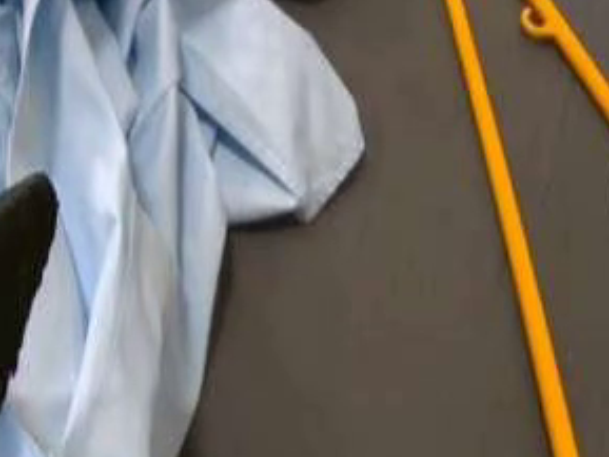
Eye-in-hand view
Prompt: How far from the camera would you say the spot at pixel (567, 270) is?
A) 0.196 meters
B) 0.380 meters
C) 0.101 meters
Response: B) 0.380 meters

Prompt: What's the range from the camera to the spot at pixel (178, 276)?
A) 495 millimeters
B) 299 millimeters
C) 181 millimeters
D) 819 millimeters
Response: B) 299 millimeters

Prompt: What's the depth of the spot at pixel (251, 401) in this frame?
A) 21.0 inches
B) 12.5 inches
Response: B) 12.5 inches

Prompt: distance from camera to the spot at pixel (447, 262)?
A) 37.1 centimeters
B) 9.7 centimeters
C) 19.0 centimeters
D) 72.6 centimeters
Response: A) 37.1 centimeters

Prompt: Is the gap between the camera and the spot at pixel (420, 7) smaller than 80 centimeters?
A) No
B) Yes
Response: B) Yes

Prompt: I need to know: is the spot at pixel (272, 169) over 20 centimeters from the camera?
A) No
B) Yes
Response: B) Yes

